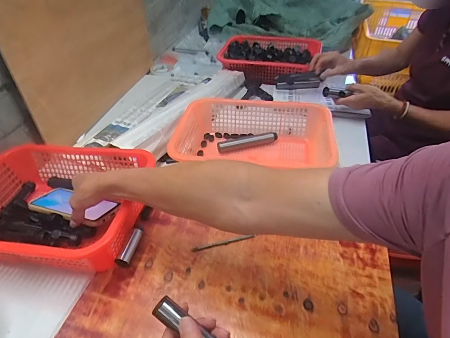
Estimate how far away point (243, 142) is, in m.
0.76
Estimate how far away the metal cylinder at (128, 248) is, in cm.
53.8
